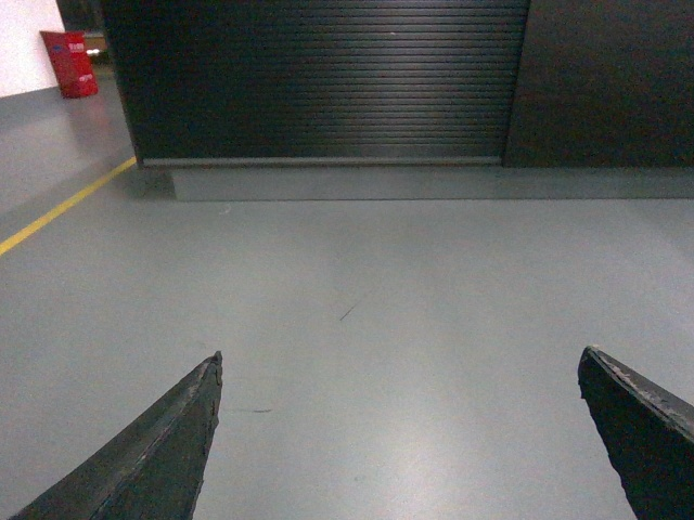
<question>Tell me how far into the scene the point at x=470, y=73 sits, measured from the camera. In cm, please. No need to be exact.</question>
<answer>142</answer>
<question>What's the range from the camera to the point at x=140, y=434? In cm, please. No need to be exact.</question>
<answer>7</answer>
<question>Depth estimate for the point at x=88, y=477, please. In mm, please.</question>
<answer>66</answer>
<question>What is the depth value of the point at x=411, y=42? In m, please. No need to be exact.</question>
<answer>1.37</answer>
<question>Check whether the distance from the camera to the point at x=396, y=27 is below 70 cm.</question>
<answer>No.</answer>
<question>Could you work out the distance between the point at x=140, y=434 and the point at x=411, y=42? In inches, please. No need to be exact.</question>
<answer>60</answer>
